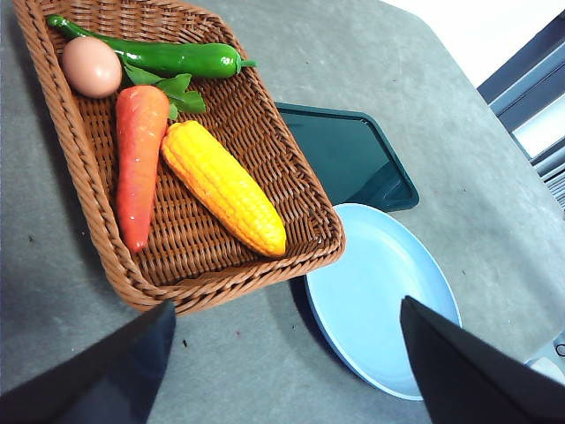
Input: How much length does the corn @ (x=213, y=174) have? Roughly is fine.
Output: 5 inches.
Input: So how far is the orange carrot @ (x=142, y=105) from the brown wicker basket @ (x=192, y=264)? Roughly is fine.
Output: 5 inches.
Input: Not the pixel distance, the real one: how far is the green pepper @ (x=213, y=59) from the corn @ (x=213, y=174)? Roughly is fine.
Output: 5 inches.
